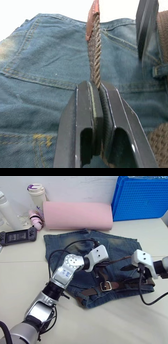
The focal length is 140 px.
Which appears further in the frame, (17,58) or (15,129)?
(17,58)

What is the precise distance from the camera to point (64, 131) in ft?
0.185

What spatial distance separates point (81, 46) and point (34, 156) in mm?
162

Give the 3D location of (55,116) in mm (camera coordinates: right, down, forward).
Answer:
(-28, 32, 138)

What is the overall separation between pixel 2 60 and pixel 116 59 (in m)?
0.155

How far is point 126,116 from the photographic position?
0.060 metres

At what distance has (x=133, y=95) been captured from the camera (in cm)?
15.0

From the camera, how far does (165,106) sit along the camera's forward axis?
136 mm

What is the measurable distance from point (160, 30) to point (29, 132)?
183 mm

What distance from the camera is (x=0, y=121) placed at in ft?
0.400

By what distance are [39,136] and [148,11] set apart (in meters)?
0.146

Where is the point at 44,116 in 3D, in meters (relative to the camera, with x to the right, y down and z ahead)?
(-0.039, 0.032, 0.135)

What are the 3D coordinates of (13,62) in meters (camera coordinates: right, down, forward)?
(-0.095, -0.029, 0.186)

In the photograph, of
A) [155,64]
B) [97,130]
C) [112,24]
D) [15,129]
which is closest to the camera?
[97,130]

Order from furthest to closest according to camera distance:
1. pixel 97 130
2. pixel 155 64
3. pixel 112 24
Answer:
pixel 112 24
pixel 155 64
pixel 97 130

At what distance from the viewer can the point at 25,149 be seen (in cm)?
11.5

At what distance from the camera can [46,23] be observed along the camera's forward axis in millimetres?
244

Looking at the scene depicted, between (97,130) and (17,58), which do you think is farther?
(17,58)

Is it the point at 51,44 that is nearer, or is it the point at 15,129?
the point at 15,129

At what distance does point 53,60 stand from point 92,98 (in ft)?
0.493

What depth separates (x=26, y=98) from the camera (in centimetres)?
15.5

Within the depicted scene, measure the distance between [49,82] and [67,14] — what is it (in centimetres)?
18.3

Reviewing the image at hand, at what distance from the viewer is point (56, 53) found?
21.0cm
